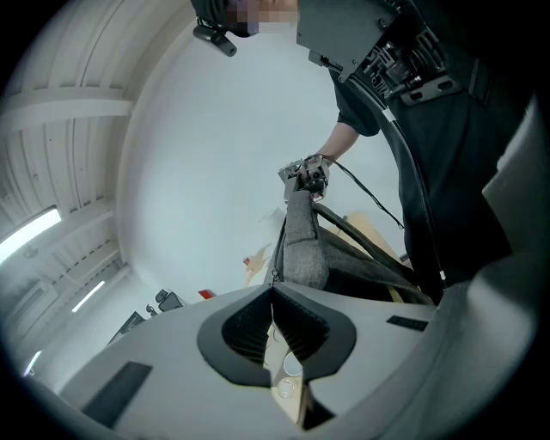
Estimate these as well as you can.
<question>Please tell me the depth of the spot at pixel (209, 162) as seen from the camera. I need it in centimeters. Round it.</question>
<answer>89</answer>
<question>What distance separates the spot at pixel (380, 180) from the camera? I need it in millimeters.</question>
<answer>699</answer>
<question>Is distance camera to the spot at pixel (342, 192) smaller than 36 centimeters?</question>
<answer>no</answer>
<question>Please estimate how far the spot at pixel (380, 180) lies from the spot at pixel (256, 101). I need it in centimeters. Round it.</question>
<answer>96</answer>
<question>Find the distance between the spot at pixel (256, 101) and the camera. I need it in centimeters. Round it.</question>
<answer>67</answer>
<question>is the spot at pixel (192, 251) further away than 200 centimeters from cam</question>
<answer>no</answer>
